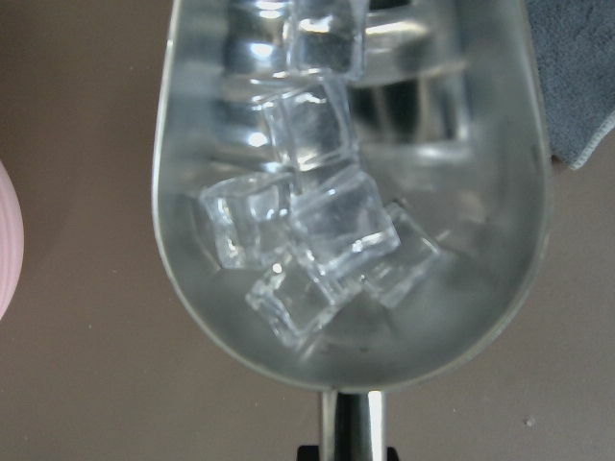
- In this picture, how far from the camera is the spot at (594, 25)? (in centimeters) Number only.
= 25
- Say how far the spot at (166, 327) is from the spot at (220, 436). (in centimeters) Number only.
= 9
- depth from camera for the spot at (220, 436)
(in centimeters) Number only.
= 31
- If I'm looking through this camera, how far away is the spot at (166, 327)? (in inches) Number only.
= 12
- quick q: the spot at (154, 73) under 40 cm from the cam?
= Yes
